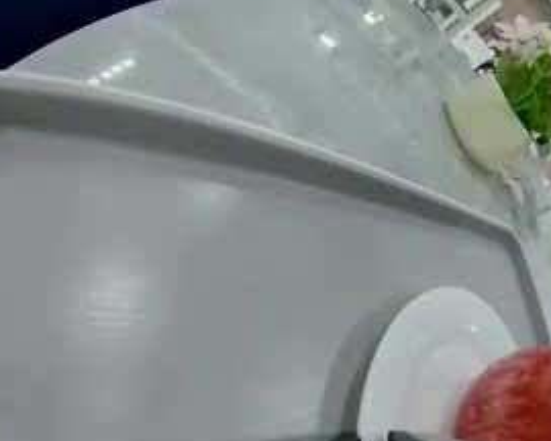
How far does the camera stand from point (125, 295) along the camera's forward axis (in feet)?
0.31

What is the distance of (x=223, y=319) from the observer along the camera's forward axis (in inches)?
4.10

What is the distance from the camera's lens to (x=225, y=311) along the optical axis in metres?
0.11

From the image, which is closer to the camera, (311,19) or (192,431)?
(192,431)

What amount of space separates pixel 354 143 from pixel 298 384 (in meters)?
0.17

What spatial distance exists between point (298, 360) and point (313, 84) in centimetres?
19.8

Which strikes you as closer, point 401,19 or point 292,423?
point 292,423

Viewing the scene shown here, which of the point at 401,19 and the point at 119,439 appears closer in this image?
the point at 119,439

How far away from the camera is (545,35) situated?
24.5 cm

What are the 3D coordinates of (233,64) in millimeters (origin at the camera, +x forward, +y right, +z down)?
(197, -29, -98)

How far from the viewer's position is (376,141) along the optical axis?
0.24 metres

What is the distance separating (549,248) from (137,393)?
0.63 m

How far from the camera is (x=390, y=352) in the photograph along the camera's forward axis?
0.362ft

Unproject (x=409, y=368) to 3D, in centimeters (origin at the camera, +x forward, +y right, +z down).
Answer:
(11.1, 5.4, 6.2)

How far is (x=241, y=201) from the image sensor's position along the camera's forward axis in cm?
13.1

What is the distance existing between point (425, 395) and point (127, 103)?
164mm

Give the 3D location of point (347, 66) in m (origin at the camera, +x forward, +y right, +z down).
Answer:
(0.280, 0.060, -0.146)

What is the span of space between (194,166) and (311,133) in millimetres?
97

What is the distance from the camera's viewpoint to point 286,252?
0.425ft

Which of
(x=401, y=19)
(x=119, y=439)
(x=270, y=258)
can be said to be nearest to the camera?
(x=119, y=439)

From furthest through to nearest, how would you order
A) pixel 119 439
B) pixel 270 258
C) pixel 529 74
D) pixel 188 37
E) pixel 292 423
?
pixel 529 74
pixel 188 37
pixel 270 258
pixel 292 423
pixel 119 439

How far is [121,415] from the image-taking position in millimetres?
76

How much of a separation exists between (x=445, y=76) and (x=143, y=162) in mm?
534
